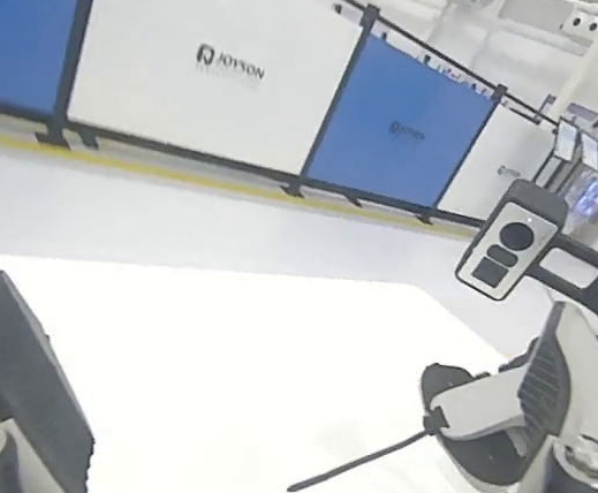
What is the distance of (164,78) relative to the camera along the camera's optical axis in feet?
7.927

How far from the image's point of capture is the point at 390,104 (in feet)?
9.686

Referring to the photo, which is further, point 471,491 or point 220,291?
point 220,291

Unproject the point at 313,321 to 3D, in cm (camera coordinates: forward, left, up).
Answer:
(58.9, -1.7, -8.9)

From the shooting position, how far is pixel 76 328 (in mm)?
410

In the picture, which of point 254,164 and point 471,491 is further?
point 254,164

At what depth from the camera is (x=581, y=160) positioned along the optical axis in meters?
3.532

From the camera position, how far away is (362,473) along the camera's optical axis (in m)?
0.407

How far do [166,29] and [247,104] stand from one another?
534 millimetres

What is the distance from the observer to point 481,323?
94.21 inches

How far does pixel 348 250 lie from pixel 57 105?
4.949 feet

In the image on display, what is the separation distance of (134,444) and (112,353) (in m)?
0.092

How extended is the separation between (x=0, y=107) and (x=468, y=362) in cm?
218.9

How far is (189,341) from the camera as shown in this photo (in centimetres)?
45.9

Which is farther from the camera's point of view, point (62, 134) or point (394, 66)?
point (394, 66)

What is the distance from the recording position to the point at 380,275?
2505 mm

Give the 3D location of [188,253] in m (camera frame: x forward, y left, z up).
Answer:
(1.948, 0.422, -0.034)
